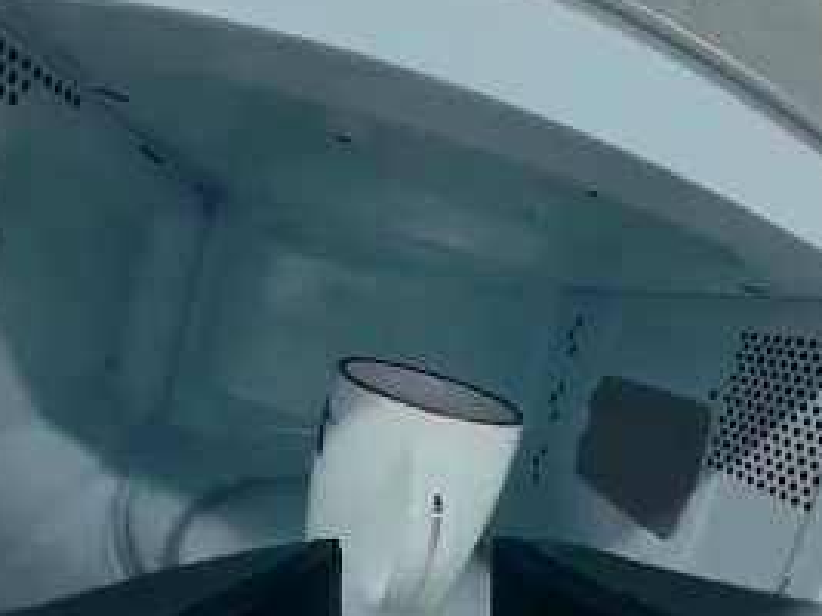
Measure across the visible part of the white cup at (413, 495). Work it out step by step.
Actual size ≈ 6.6 cm
Opposite edges: (313, 470), (492, 515)
Apparent size = √((492 − 313)² + (515 − 470)²) = 185 px
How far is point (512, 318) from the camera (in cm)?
36.5
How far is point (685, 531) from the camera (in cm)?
19.2
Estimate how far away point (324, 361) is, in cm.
34.6
